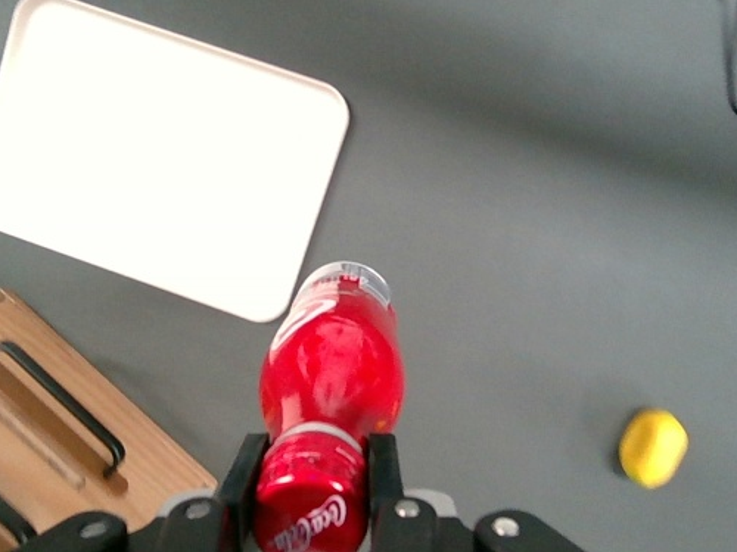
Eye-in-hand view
Query: The coke bottle near <327, 367> and the tray near <149, 155>: distance?
Result: About 52.6cm
Query: Work out how far the coke bottle near <327, 367> is from the camera's viewpoint.
Result: About 16.9cm
Query: Please verify whether the lens is less than 100cm from the spot at <531, 184>.
Result: Yes
